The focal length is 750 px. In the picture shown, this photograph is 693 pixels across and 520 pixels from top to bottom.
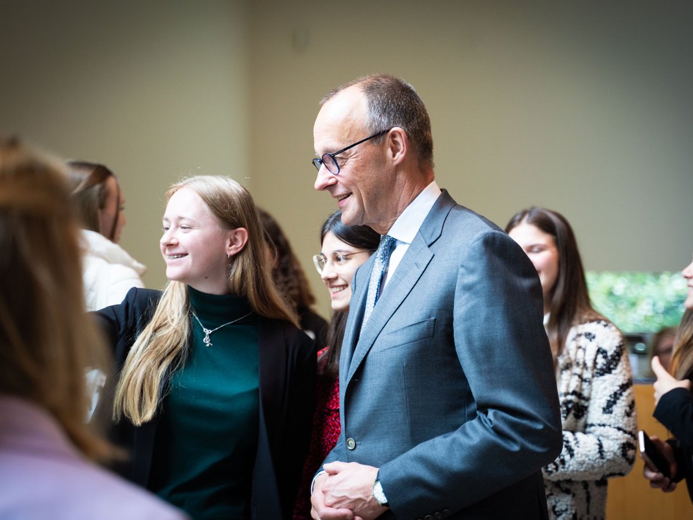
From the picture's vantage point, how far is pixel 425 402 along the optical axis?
63.1 inches

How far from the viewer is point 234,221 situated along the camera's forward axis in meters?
2.29

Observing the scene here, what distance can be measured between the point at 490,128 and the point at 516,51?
643mm

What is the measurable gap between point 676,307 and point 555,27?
93.4 inches

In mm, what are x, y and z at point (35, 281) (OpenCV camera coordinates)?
(-302, 21, 735)

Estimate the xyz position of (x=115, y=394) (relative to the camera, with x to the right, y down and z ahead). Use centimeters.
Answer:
(-63, 37, 208)

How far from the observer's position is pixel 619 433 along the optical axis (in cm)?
231

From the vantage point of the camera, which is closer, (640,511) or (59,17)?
(640,511)

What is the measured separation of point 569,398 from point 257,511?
105 centimetres

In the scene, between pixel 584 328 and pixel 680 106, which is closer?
pixel 584 328

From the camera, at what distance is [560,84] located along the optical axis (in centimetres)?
594

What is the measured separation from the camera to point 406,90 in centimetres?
188

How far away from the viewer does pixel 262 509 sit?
2019 millimetres

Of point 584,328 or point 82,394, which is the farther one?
point 584,328

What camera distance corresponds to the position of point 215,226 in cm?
226

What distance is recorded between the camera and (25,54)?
13.5 feet

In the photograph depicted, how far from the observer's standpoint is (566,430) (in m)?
2.40

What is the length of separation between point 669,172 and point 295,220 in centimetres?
297

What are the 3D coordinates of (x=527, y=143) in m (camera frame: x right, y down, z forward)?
(1.43, -0.92, 5.96)

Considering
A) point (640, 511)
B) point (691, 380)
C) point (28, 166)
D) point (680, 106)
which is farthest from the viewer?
point (680, 106)

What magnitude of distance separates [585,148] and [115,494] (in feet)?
18.8

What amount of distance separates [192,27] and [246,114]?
986 millimetres

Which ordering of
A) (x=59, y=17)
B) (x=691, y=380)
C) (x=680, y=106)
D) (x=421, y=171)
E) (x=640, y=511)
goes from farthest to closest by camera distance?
(x=680, y=106), (x=59, y=17), (x=640, y=511), (x=691, y=380), (x=421, y=171)
